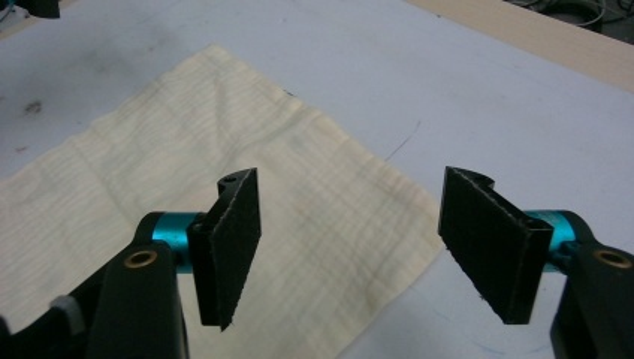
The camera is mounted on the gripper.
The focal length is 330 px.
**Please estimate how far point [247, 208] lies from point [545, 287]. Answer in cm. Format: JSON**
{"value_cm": 16.2}

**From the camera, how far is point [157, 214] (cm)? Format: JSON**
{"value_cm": 8.3}

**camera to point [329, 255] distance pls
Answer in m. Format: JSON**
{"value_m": 0.191}

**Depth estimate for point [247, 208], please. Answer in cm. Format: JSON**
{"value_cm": 9.5}

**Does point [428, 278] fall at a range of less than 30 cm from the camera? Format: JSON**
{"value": true}

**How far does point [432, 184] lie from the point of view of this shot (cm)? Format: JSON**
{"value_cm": 20.5}

